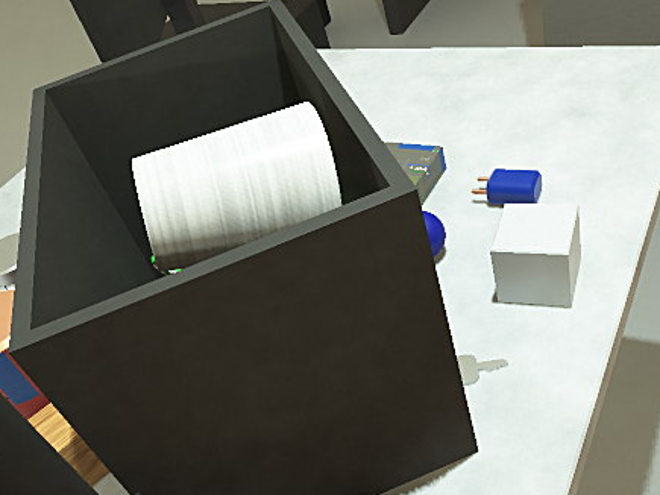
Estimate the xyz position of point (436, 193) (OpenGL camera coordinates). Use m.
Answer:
(0.103, 0.052, -0.701)

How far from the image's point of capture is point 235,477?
0.42m

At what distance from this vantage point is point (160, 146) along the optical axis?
60.9 cm

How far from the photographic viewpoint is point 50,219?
1.441ft

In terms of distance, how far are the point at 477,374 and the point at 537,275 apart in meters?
0.09

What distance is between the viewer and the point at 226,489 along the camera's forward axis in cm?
42.6

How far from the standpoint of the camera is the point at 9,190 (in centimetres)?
94.4

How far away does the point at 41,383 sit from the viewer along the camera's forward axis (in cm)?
34.5

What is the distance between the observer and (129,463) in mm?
392

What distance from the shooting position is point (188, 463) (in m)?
0.41

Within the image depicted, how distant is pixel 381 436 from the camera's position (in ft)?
1.44

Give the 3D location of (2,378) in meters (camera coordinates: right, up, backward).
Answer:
(-0.237, -0.096, -0.533)

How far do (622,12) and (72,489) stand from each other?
153.4 cm

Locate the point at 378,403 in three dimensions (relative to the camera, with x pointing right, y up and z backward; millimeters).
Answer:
(28, -91, -420)
